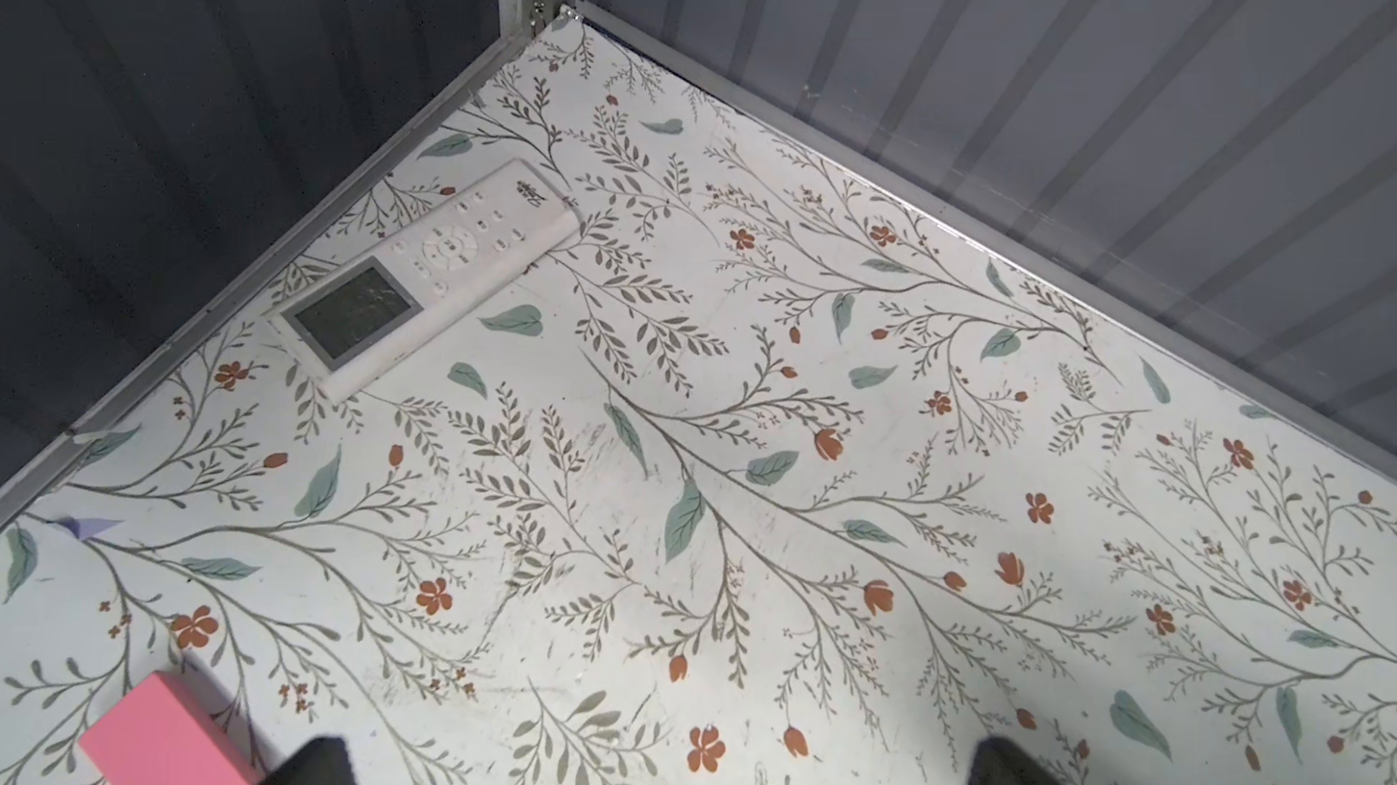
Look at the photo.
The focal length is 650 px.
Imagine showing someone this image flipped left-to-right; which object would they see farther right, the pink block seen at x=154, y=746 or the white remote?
The pink block
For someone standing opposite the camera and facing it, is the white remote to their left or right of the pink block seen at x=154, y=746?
Left
